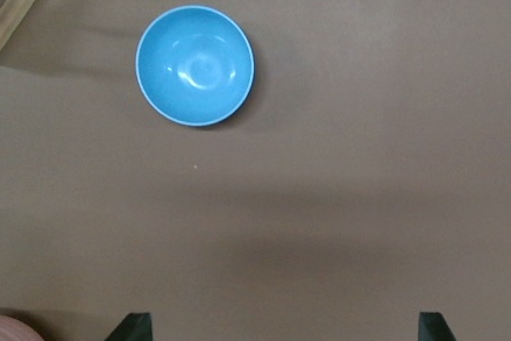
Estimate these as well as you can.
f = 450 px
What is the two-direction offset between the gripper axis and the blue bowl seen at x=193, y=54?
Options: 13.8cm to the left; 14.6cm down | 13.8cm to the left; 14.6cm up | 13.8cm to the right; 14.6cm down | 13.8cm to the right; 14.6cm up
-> 13.8cm to the left; 14.6cm up
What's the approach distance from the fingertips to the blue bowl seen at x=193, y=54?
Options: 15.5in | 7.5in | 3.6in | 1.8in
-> 15.5in
